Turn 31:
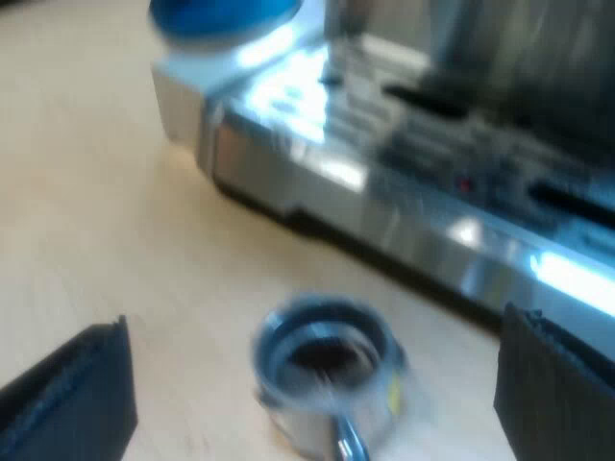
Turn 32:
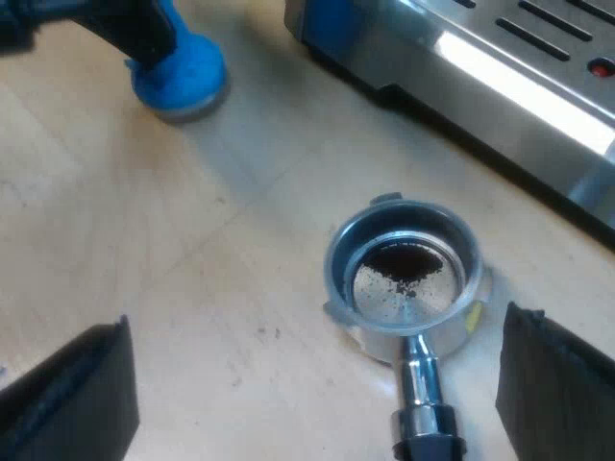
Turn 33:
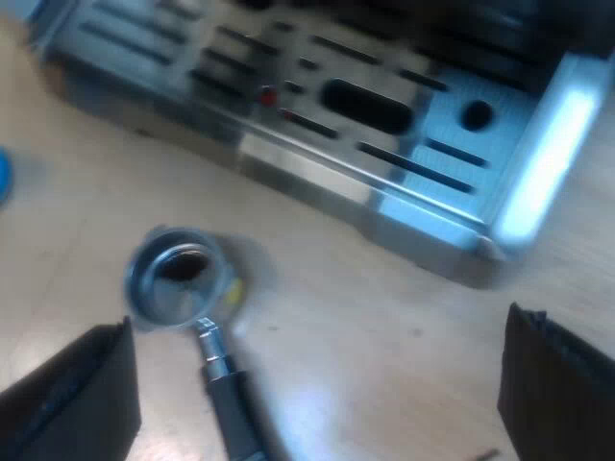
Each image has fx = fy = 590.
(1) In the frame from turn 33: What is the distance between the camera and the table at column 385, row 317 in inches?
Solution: 13.9 inches
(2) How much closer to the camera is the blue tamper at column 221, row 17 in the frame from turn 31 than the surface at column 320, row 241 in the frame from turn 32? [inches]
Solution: 4.1 inches
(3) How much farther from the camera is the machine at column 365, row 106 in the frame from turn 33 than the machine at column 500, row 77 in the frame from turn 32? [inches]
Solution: 3.4 inches
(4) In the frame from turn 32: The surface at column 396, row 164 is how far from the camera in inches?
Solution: 11.6 inches
